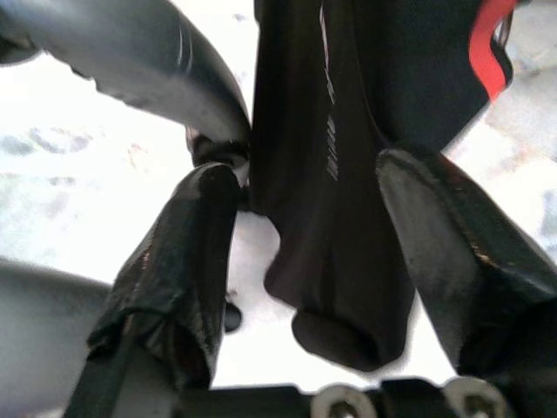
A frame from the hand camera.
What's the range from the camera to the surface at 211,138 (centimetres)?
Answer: 45.0 cm
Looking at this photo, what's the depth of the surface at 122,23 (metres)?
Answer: 0.262 m
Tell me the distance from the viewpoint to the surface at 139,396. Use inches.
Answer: 2.4 in
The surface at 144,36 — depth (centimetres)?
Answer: 27.8 cm
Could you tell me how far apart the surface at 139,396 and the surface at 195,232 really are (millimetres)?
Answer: 30 mm
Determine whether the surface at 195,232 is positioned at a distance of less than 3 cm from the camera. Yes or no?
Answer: No
